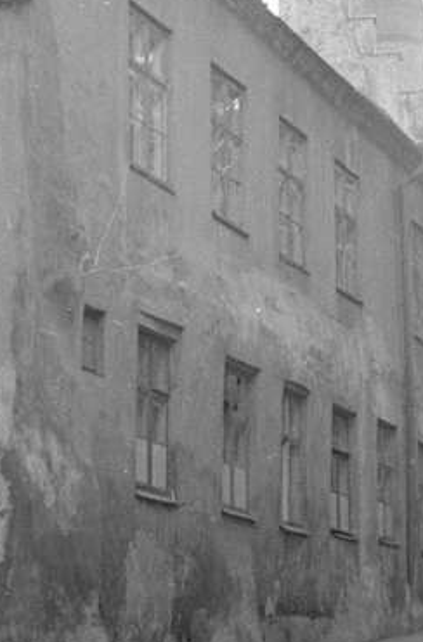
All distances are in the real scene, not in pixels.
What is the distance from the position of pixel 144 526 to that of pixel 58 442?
7.45 ft

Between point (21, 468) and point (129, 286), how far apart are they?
2993mm

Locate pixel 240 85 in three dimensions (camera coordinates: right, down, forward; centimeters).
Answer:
(32, -260, 2147)

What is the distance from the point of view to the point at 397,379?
27.2m

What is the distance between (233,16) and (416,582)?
9.53 metres

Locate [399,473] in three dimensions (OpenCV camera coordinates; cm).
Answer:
(260, 211, 2713)

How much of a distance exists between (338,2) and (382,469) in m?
16.3

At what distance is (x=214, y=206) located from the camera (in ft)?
67.2

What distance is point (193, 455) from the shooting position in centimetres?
1951

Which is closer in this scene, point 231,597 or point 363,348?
point 231,597

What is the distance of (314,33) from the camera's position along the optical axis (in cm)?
4037

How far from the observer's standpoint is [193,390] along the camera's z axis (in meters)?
19.6

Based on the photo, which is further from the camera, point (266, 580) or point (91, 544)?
point (266, 580)

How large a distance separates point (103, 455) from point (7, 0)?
4.13 m

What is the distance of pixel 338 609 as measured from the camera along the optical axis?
77.5ft

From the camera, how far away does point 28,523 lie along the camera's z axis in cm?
1556

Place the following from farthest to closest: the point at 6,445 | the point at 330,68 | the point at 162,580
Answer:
1. the point at 330,68
2. the point at 162,580
3. the point at 6,445

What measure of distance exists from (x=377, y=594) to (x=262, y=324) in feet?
17.2

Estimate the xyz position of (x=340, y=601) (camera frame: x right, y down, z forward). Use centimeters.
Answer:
(156, 340, 2373)

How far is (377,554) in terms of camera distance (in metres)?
25.5

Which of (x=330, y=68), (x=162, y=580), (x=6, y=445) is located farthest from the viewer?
(x=330, y=68)

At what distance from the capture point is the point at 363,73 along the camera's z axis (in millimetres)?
40103
